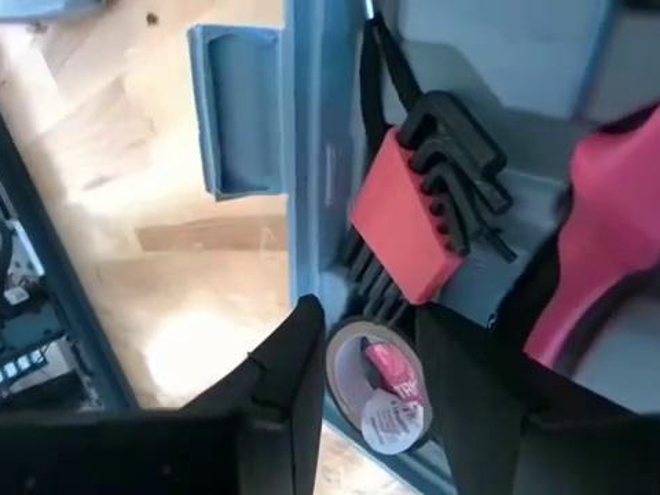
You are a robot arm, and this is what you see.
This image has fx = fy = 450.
EE-frame vertical error the red hex-key holder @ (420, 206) (cm)	up 2.9
tool-frame move to the small round roll (cm)	left 0.1, down 3.0, forward 1.6
the red hex-key holder range from camera (cm)	10.0
hand lateral shift for the red hex-key holder (cm)	right 0.7
